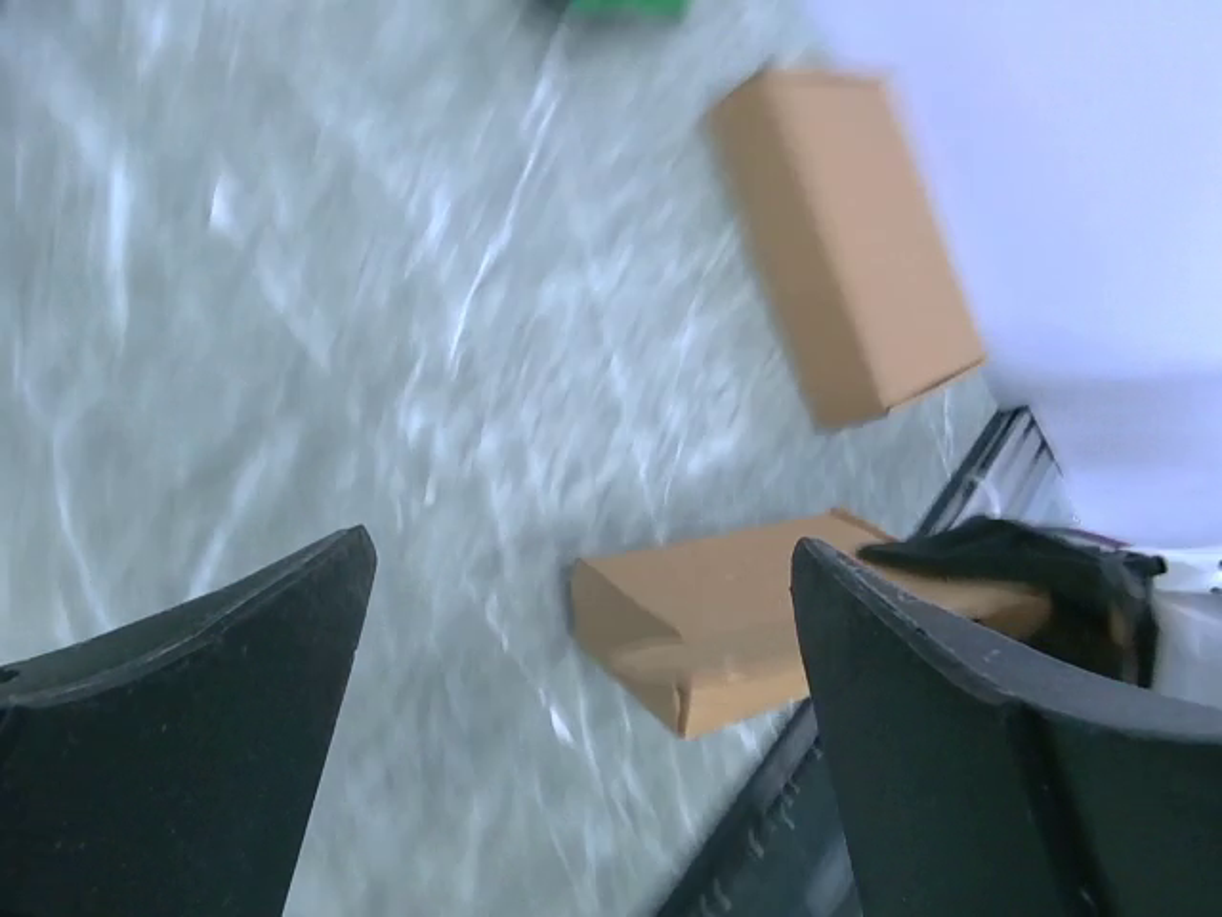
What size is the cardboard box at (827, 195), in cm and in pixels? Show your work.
Actual span ≈ 25.6 cm
Edges: (782, 71), (904, 401)
Span in the image = √((904 - 782)² + (401 - 71)²) = 352 px
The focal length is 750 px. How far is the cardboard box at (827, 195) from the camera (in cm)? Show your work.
Distance from the camera = focal length × actual span / span in the image = 750 × 25.6 / 352 = 54.5 cm
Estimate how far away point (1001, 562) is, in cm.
35.2
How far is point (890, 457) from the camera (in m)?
0.63
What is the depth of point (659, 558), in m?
0.40
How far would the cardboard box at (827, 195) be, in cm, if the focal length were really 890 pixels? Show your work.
Distance from the camera = focal length × actual span / span in the image = 890 × 25.6 / 352 = 64.7 cm
